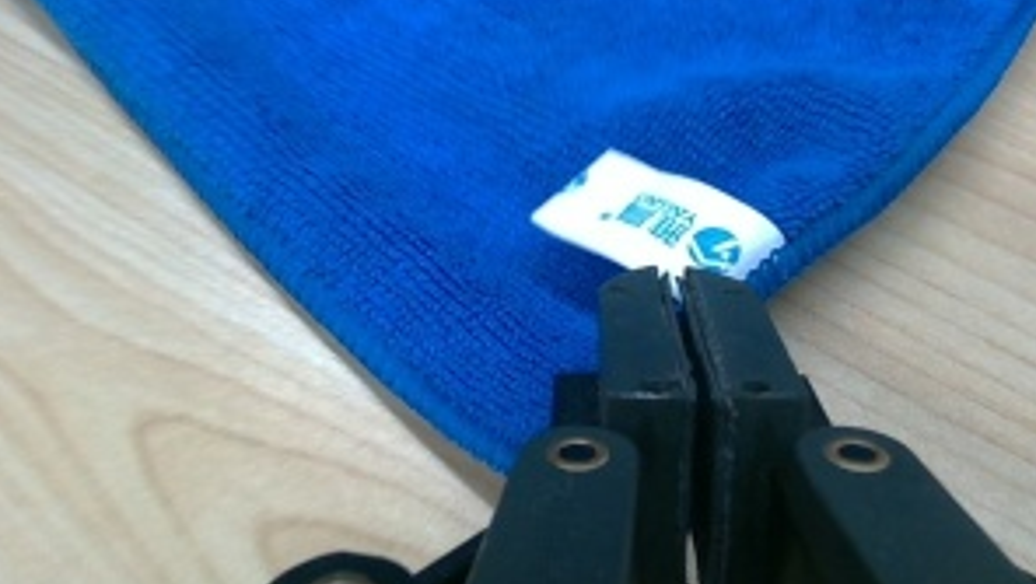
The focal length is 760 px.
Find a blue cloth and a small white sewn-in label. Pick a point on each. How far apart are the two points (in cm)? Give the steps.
Blue cloth: at (379, 36), depth ≈ 14.7 cm
Small white sewn-in label: at (638, 215), depth ≈ 11.4 cm
Difference in the image plane ≈ 6.1 cm
Depth difference = 14.7 - 11.4 = 3.3 cm
Straight-line distance = √(difference in the image plane² + depth difference²) = √(6.1² + 3.3²) = 6.9 cm
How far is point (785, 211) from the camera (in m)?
0.114
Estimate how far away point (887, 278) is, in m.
0.136
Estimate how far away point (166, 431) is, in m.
0.122
